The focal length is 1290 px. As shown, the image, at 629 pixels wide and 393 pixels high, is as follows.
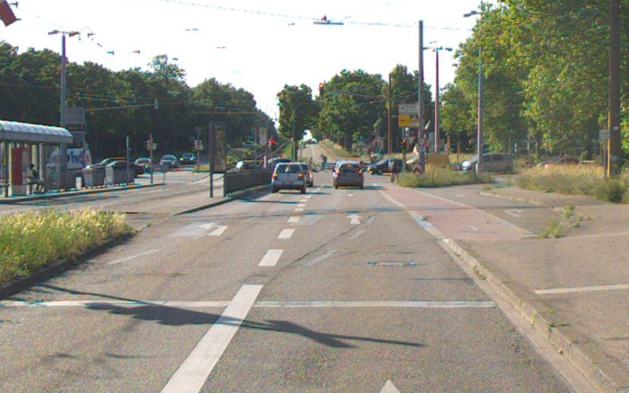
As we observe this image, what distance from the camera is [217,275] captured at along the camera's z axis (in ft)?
55.7

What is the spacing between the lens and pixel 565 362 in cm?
975

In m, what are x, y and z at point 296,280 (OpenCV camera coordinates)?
(-0.22, 1.00, 16.25)

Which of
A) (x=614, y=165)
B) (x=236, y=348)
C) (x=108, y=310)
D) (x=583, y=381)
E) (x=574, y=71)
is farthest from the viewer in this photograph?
(x=574, y=71)

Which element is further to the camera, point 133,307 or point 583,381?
point 133,307

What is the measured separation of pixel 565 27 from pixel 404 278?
38357 mm

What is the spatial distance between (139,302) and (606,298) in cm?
488

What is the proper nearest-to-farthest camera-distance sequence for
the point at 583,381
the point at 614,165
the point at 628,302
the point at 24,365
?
the point at 583,381
the point at 24,365
the point at 628,302
the point at 614,165

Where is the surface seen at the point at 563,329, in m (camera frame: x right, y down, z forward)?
(2.12, 1.08, 10.93)

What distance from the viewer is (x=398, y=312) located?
12.9 meters

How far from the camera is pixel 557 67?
5946 centimetres

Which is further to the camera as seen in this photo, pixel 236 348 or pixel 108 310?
pixel 108 310

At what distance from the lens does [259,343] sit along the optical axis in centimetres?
1079

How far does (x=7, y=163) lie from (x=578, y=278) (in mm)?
44160

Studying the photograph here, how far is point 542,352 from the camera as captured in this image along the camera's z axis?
1030 centimetres

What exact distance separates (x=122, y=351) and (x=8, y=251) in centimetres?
608

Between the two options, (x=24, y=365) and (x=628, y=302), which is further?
(x=628, y=302)

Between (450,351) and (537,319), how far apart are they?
209 cm

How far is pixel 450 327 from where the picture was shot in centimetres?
1170

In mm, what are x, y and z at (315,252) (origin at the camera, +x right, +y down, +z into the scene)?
(29, 848, 20585)

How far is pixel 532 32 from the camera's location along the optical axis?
5446 centimetres

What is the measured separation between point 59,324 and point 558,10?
145 ft

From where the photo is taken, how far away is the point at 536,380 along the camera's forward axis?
8.99 m
